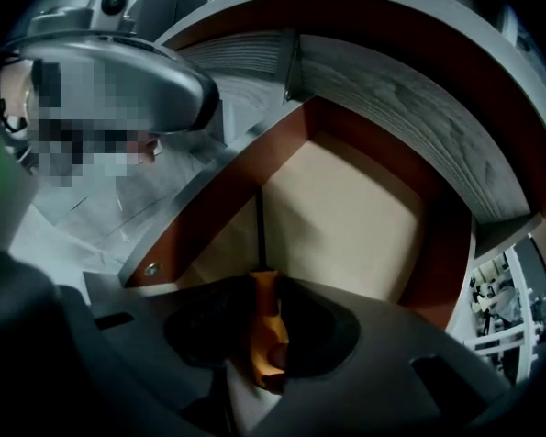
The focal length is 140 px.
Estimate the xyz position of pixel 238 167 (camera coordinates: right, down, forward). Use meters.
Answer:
(-0.023, -0.034, 0.088)

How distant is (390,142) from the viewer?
10.6 centimetres

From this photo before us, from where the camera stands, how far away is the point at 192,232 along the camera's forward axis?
0.091 metres

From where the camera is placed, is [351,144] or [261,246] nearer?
[261,246]

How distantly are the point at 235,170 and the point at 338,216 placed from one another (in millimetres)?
94

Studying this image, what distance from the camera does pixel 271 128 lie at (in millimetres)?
86

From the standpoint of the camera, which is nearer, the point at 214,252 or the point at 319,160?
the point at 214,252

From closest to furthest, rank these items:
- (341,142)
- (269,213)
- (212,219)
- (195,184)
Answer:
(195,184) → (212,219) → (269,213) → (341,142)

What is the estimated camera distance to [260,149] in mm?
93

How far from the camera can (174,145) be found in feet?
1.920

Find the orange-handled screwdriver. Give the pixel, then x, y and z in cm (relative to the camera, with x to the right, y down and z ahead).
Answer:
[266, 333], at (-0.5, 9.3, 9.4)

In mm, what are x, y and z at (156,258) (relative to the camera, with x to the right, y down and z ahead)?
(-79, 28, 76)

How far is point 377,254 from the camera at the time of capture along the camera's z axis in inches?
4.19

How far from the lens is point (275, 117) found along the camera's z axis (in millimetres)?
87

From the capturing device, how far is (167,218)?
0.234 feet

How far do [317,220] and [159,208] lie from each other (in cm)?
94.5

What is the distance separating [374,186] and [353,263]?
8.3cm

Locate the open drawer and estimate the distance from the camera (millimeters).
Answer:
(362, 219), 116 millimeters

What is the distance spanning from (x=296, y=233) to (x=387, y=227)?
0.298 feet
